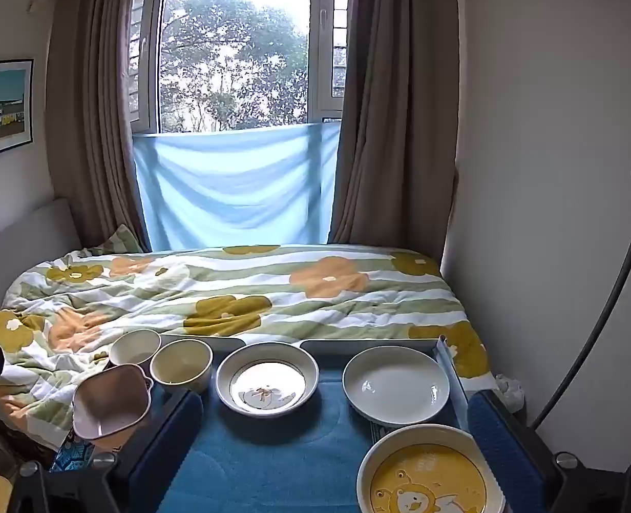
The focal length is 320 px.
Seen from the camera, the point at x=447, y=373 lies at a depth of 48.2 cm.
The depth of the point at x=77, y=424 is 33.1 cm.
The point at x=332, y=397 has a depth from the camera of 48.4 cm.
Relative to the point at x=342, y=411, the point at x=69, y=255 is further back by 86.3 cm.
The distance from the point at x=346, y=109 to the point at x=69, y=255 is 157.2 cm.
